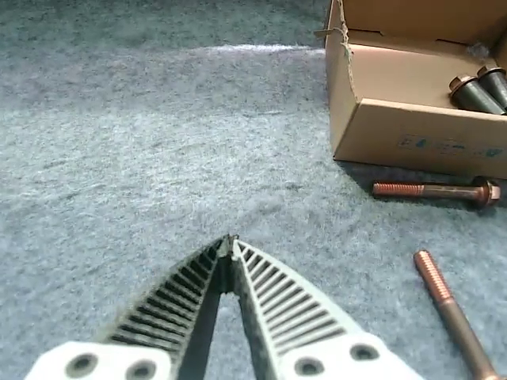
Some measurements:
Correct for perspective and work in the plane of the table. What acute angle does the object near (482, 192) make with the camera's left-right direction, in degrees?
1 degree
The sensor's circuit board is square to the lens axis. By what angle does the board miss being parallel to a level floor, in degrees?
33 degrees
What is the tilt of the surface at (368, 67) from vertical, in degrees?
89 degrees
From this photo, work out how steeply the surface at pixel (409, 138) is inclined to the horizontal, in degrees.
88 degrees
